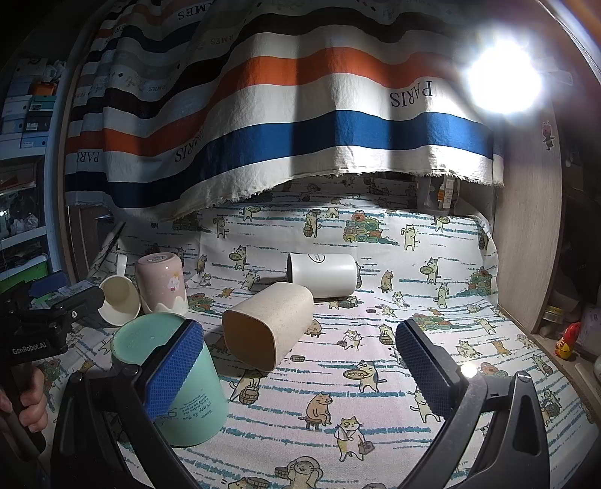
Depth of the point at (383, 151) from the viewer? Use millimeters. Along the camera's viewing axis, the point at (383, 151) is 399 mm out.
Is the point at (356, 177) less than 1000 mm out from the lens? Yes
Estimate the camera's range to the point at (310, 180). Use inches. The camera sees the point at (310, 180) at a depth of 22.8 in.
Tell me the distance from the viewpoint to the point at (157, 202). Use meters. From the lens, the point at (157, 202) is about 0.423 m away.
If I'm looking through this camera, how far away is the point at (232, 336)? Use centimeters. Seen from the camera, the point at (232, 336) lies at a depth of 22.8 cm.
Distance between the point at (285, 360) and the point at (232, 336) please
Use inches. Going straight from the point at (285, 360) to the point at (232, 336) covers 2.6 in.
